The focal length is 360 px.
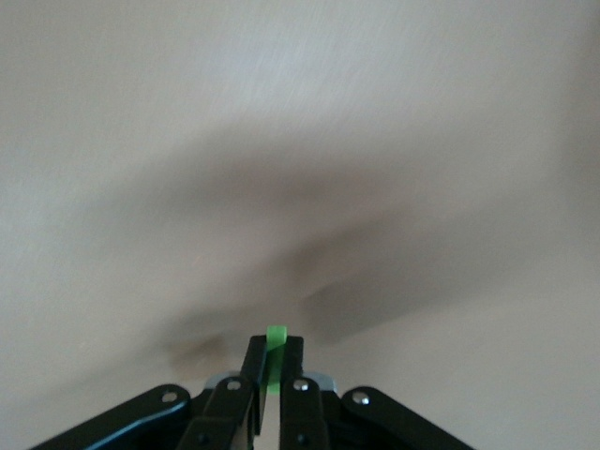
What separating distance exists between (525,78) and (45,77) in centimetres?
20.4

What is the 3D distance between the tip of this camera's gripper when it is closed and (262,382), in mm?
27

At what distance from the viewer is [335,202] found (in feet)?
0.542

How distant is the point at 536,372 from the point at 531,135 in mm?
122

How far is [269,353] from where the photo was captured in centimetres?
14.9

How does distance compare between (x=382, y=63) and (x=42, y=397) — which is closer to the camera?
(x=382, y=63)

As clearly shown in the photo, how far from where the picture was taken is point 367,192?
0.538ft

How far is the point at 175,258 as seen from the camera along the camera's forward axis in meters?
0.172

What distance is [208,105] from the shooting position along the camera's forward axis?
155mm

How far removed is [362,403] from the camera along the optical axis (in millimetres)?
107

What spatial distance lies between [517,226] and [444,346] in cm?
6.9

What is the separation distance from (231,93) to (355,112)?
0.177 ft

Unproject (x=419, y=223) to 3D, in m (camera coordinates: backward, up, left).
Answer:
(-0.168, 0.001, -0.054)

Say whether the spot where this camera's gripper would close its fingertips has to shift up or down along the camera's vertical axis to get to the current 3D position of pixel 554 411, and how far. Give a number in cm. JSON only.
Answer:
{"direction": "down", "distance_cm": 3.9}

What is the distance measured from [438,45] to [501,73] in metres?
0.030

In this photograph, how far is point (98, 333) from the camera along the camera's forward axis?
0.598ft

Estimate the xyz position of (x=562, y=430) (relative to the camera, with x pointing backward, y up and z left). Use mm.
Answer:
(-196, -111, -141)

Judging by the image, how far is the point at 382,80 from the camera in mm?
152

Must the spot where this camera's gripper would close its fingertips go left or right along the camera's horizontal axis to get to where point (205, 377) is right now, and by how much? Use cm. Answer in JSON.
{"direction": "left", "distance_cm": 4.0}

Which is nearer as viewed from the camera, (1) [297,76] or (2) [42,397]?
(1) [297,76]

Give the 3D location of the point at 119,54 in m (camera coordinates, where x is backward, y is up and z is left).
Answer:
(-0.150, 0.072, 0.076)

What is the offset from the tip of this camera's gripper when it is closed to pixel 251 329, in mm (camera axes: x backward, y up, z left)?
(-17, 8, 15)

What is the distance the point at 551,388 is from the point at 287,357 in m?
0.150

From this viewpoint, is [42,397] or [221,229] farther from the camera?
[42,397]

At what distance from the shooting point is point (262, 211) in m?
0.167
